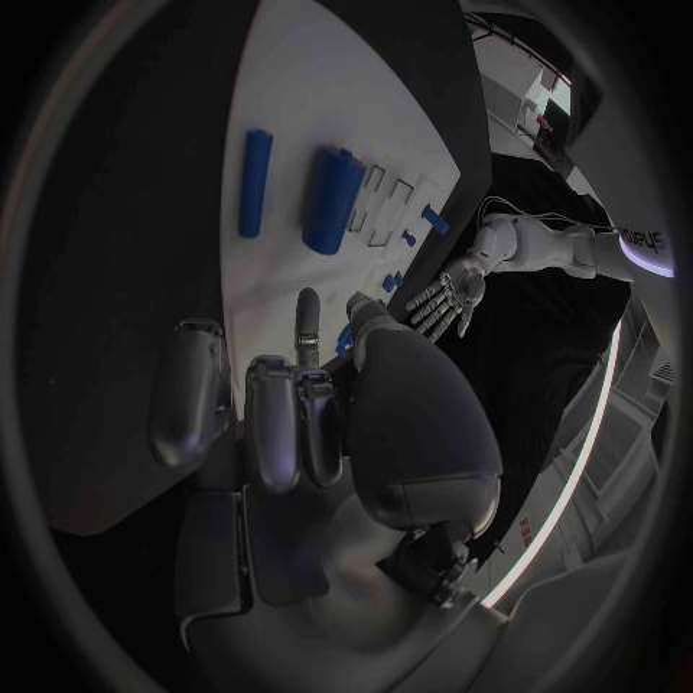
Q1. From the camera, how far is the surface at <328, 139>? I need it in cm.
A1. 9.7 centimeters

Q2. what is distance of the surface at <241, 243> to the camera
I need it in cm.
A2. 11.0 centimeters

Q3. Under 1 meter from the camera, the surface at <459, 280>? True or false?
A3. true

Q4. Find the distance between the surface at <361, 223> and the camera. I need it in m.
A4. 0.172 meters

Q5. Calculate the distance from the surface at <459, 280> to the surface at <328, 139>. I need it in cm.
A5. 40.8 centimeters

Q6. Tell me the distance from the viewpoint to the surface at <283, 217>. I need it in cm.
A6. 12.0 centimeters

